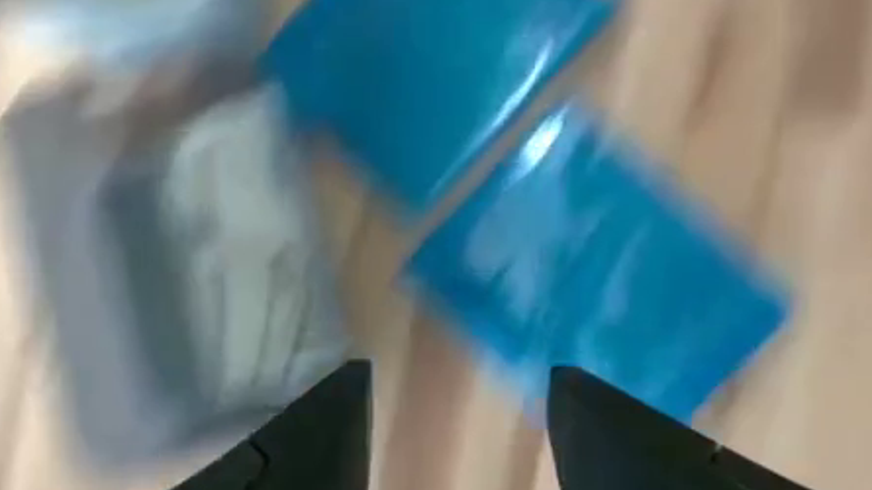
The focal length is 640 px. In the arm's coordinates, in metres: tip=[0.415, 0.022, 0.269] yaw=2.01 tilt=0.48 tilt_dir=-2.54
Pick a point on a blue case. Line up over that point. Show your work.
Blue case: pixel (577, 269)
Going straight down, the gripper lands at: (474, 376)
Error right in the image ≈ 0.060 m
Error up in the image ≈ 0.060 m
Image right, in the arm's axes = (cos(yaw), sin(yaw)) = (cos(2.01), sin(2.01)) = (-0.425, 0.905)
Image up, in the arm's axes = (-sin(yaw), cos(yaw)) = (-0.905, -0.425)
Move = error right × image right + error up × image up = 0.060 × (-0.425, 0.905) + 0.060 × (-0.905, -0.425) = (-0.080, 0.029) m
New position = tip + move = (0.415, 0.022) + (-0.080, 0.029) = (0.335, 0.051) m
Length of the move = √((-0.080)² + 0.029²) = 0.085 m
Lined up before the move (within 0.02 m)? 0.085 ≥ 0.02, so no
